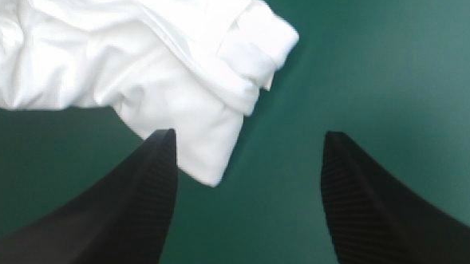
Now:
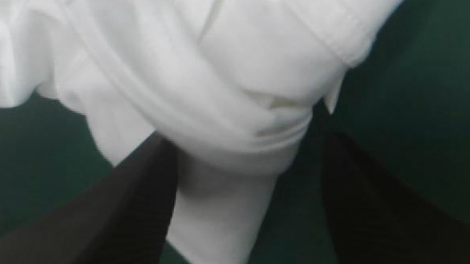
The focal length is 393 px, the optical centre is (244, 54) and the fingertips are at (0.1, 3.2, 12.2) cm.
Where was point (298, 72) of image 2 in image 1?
[259, 68]
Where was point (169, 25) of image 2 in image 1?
[202, 48]
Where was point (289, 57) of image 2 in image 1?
[255, 61]
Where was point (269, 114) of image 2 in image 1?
[248, 83]
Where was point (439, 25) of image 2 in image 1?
[308, 54]
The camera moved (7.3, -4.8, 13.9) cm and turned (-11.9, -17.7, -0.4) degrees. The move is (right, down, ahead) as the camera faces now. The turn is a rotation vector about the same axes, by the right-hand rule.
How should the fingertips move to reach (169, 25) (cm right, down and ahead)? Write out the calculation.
Match in image 1: (202, 48)
Lens distortion: small
Without the rotation = (202, 48) rotated by (11.9, 17.7, 0.4) degrees = (326, -36)
Disparity in x = 326 - 169 = 157 px
Pixels from centre = 326 - 244 = 82 px
Depth = (focal length × move right - pixels from centre × move ahead) / disparity = (393 × 7.3 - 82 × 13.9) / 157 = (2868.9 - 1139.8) / 157 = 1729.1 / 157 = 11.0 cm
Right of the camera = (x - centre x) × depth / focal length = (169 - 244) × 11.0 / 393 = -2.1 cm
Down from the camera = (y - centre y) × depth / focal length = (25 - 54) × 11.0 / 393 = -0.8 cm
From the fingertips = (right, down, depth) - fingertips = (-2.1, -0.8, 11.0) - (0.1, 3.2, 12.2) = (-2.2, -4.0, -1.2) cm
If I closed now, would that point be between the fingertips? no
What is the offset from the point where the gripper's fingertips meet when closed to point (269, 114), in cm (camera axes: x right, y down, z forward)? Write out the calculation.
Match in image 1: (248, 83)
Lens distortion: small
Without the rotation = (248, 83) rotated by (11.9, 17.7, 0.4) degrees = (375, 0)
Disparity in y = 0 - 114 = -114 px
Pixels from centre = 0 - 54 = -54 px
Depth = (focal length × move down - pixels from centre × move ahead) / disparity = (393 × (-4.8) - (-54) × 13.9) / (-114) = (-1886.4 - (-750.6)) / (-114) = -1135.8 / (-114) = 10.0 cm
Right of the camera = (x - centre x) × depth / focal length = (269 - 244) × 10.0 / 393 = 0.6 cm
Down from the camera = (y - centre y) × depth / focal length = (114 - 54) × 10.0 / 393 = 1.5 cm
From the fingertips = (right, down, depth) - fingertips = (0.6, 1.5, 10.0) - (0.1, 3.2, 12.2) = (0.5, -1.7, -2.2) cm
If I closed now, would that point be between the fingertips? no
